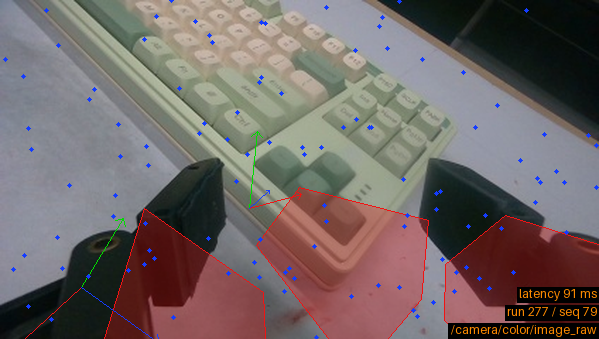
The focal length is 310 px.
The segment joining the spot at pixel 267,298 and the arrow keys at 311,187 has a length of 2.1 inches.
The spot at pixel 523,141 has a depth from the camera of 11.9 inches.
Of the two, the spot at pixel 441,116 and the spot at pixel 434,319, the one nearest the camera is the spot at pixel 434,319.
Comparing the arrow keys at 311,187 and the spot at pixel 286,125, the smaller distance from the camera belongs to the arrow keys at 311,187.
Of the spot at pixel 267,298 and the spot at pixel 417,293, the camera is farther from the spot at pixel 417,293.
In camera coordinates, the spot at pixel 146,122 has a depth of 6.8 inches.
